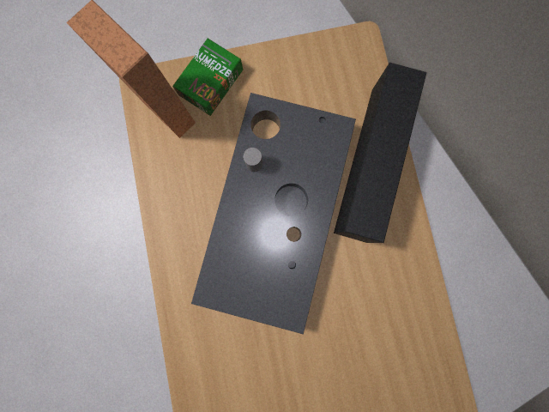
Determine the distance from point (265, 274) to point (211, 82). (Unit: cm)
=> 17.6cm
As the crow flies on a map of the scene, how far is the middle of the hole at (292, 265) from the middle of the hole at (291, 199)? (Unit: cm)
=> 5.5cm
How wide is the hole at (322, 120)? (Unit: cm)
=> 0.6cm
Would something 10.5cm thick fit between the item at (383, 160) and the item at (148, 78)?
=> yes
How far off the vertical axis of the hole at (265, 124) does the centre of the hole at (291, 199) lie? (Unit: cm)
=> 7.0cm
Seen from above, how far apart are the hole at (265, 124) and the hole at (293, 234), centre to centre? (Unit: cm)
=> 9.9cm
